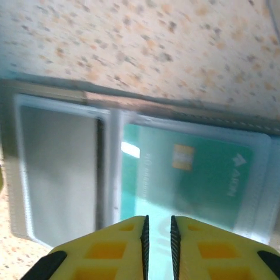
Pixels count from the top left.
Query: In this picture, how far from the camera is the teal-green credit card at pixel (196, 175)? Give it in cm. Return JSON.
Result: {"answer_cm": 9.4}
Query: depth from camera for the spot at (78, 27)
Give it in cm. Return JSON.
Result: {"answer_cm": 10.7}
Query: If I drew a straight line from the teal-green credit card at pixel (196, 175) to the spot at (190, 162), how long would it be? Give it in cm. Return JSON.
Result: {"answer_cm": 0.6}
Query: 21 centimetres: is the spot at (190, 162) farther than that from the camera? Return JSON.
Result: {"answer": false}
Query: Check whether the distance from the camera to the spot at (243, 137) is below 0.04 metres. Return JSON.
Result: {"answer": false}
